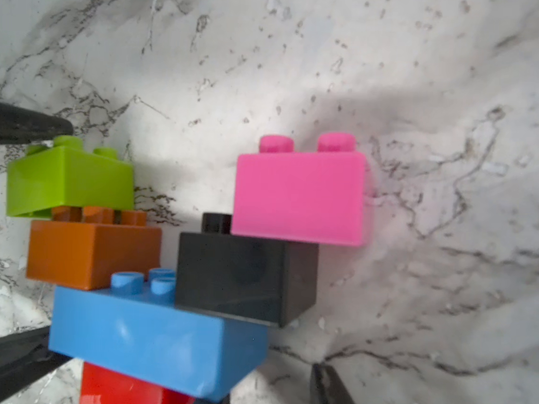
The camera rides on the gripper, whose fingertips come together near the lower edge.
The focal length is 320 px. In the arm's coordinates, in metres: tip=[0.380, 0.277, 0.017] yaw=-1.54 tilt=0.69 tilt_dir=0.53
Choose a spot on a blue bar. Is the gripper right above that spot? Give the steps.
Blue bar: at (150, 343)
Going straight down, the gripper lands at: (276, 377)
Offset right in the picture ≈ -0.025 m
Offset up in the picture ≈ 0.015 m
Picture right, in the arm's axes = (cos(yaw), sin(yaw)) = (cos(-1.54), sin(-1.54)) = (0.031, -1.000)
Picture up, in the arm's axes = (-sin(yaw), cos(yaw)) = (1.000, 0.031)
Move = offset right * picture right + offset up * picture up = -0.025 * (0.031, -1.000) + 0.015 * (1.000, 0.031) = (0.014, 0.025) m
Target = tip + move = (0.380, 0.277) + (0.014, 0.025) = (0.394, 0.302) m
Distance to move = sqrt(0.014^2 + 0.025^2) = 0.029 m
Lined up (within 0.02 m)? 0.029 >= 0.02, so no
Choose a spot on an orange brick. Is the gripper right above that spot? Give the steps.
Orange brick: at (86, 250)
Going straight down, the gripper lands at: (276, 377)
Offset right in the picture ≈ -0.052 m
Offset up in the picture ≈ 0.039 m
Picture right, in the arm's axes = (cos(yaw), sin(yaw)) = (cos(-1.54), sin(-1.54)) = (0.031, -1.000)
Picture up, in the arm's axes = (-sin(yaw), cos(yaw)) = (1.000, 0.031)
Move = offset right * picture right + offset up * picture up = -0.052 * (0.031, -1.000) + 0.039 * (1.000, 0.031) = (0.037, 0.053) m
Target = tip + move = (0.380, 0.277) + (0.037, 0.053) = (0.417, 0.330) m
Distance to move = sqrt(0.037^2 + 0.053^2) = 0.065 m
Lined up (within 0.02 m)? 0.065 >= 0.02, so no
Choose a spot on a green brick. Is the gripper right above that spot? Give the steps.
Green brick: at (66, 181)
Going straight down, the gripper lands at: (276, 377)
Offset right in the picture ≈ -0.063 m
Offset up in the picture ≈ 0.060 m
Picture right, in the arm's axes = (cos(yaw), sin(yaw)) = (cos(-1.54), sin(-1.54)) = (0.031, -1.000)
Picture up, in the arm's axes = (-sin(yaw), cos(yaw)) = (1.000, 0.031)
Move = offset right * picture right + offset up * picture up = -0.063 * (0.031, -1.000) + 0.060 * (1.000, 0.031) = (0.058, 0.065) m
Target = tip + move = (0.380, 0.277) + (0.058, 0.065) = (0.438, 0.342) m
Distance to move = sqrt(0.058^2 + 0.065^2) = 0.087 m
Lined up (within 0.02 m)? 0.087 >= 0.02, so no
